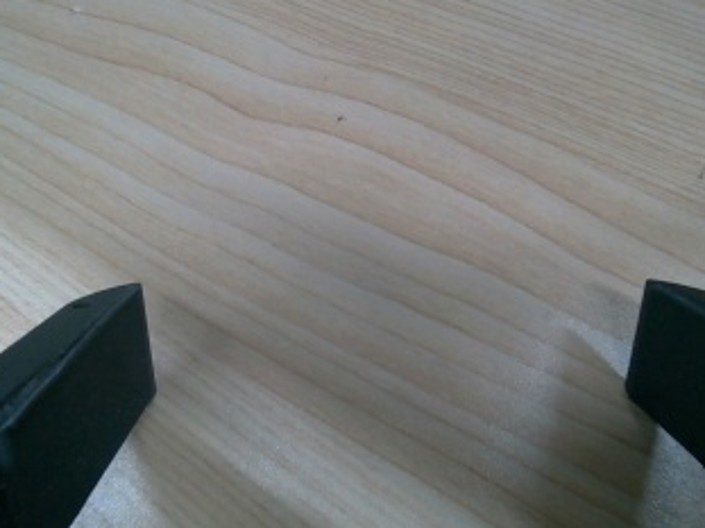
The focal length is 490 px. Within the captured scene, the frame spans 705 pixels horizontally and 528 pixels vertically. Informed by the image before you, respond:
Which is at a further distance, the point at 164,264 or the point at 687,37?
the point at 687,37

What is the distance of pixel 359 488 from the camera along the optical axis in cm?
9.9

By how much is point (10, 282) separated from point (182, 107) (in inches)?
2.71

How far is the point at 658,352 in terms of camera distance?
0.083m

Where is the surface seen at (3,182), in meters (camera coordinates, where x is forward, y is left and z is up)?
(0.135, 0.098, 0.023)

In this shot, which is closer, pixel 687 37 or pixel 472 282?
pixel 472 282

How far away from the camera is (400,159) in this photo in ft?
0.463

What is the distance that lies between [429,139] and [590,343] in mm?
70

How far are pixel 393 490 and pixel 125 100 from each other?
0.135m

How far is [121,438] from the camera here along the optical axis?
0.075 m

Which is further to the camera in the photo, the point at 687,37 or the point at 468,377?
the point at 687,37

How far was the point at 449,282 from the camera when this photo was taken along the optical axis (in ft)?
0.401

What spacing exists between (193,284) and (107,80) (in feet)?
0.271

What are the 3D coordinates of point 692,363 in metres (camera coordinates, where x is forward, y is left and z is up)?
(0.076, -0.052, -0.015)

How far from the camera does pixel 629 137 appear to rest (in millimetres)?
147

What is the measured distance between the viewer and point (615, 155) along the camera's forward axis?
0.470ft

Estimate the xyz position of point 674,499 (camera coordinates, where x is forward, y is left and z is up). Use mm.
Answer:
(99, -64, -47)

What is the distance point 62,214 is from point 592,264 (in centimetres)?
13.9

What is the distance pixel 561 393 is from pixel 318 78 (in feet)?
0.377

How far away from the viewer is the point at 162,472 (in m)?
0.100

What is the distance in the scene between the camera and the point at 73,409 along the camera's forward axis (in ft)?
0.205
